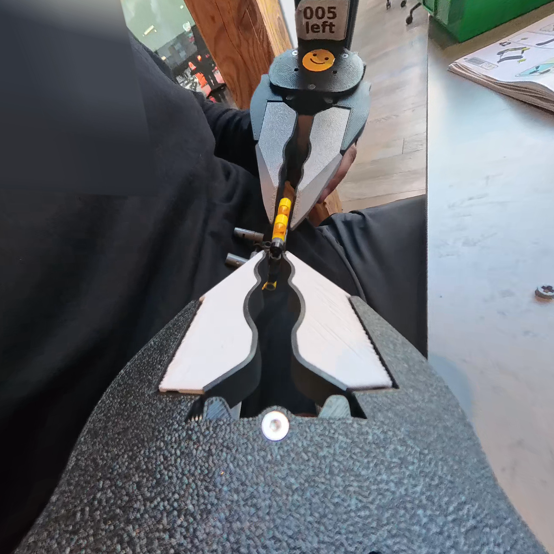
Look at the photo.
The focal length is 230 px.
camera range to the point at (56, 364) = 108 mm
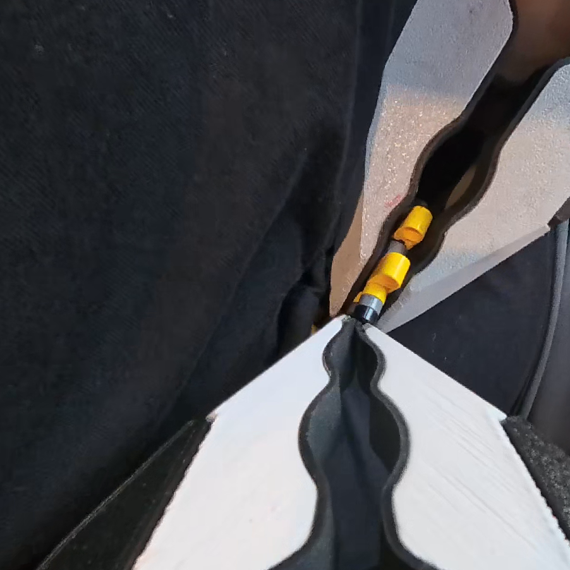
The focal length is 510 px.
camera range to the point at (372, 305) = 147 mm
